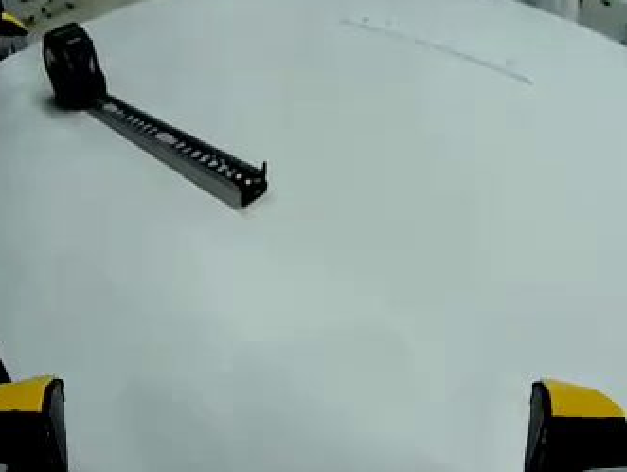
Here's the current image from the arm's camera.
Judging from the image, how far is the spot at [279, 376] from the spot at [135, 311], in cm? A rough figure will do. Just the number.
9
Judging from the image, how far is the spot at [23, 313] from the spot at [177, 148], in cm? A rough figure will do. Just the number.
17
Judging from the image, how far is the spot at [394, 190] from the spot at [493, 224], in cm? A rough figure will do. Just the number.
8
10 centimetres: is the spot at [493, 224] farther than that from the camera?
Yes
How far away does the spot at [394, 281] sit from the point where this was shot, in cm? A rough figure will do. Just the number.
23
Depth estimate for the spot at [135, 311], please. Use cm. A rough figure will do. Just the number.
21
